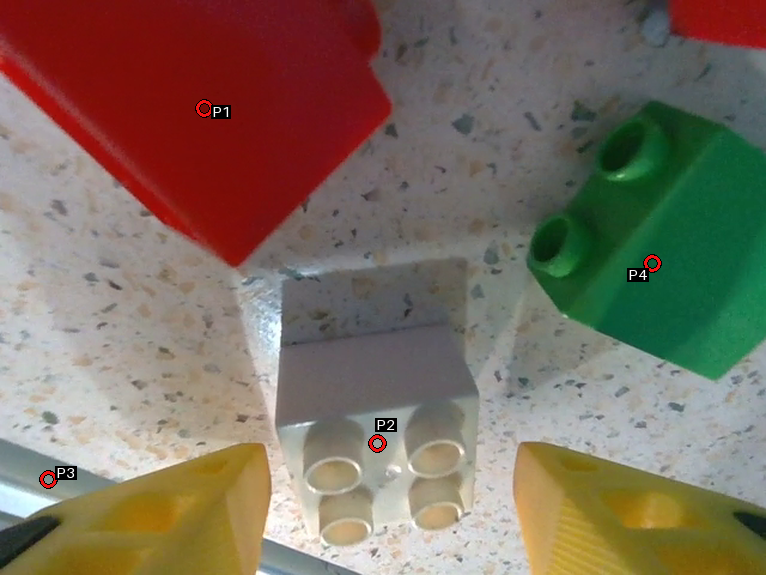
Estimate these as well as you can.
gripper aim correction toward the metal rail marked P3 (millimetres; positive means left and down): (71, 5)
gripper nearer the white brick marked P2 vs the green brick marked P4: white brick
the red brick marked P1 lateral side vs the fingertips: left
